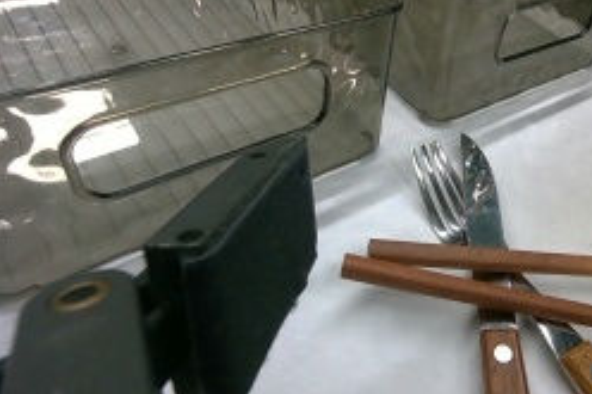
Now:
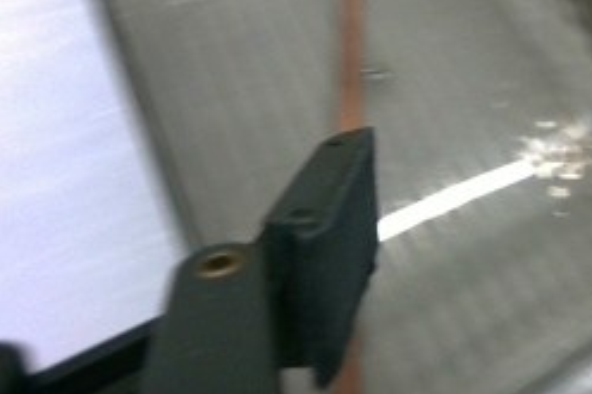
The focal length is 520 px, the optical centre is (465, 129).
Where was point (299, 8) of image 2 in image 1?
[60, 19]
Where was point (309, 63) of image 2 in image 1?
[59, 46]
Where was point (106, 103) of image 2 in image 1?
out of view
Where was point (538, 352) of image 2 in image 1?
hidden
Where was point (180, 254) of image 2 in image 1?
out of view
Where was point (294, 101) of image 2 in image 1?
[37, 67]
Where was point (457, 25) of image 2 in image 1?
[203, 25]
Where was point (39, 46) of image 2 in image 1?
out of view
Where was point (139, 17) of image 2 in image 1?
out of view
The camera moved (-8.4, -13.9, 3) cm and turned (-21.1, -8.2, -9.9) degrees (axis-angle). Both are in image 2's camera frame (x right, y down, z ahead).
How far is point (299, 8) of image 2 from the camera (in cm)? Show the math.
Same point in image 1: (60, 19)
Lens distortion: small
Corrected for the turn = (60, 19) rotated by (21.1, 8.2, 9.9) degrees = (152, -257)
Disparity in y = -257 - 8 = -265 px
Pixels from centre = -257 - 129 = -386 px
Depth = (focal length * move down - pixels from centre * move ahead) / disparity = (520 * (-13.9) - (-386) * 3) / (-265) = (-7228 - (-1158)) / (-265) = -6070 / (-265) = 22.9 cm
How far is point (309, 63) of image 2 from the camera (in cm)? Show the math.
Same point in image 1: (59, 46)
Lens distortion: small
Corrected for the turn = (59, 46) rotated by (21.1, 8.2, 9.9) degrees = (153, -223)
Disparity in y = -223 - 63 = -286 px
Pixels from centre = -223 - 129 = -352 px
Depth = (focal length * move down - pixels from centre * move ahead) / disparity = (520 * (-13.9) - (-352) * 3) / (-286) = (-7228 - (-1056)) / (-286) = -6172 / (-286) = 21.6 cm
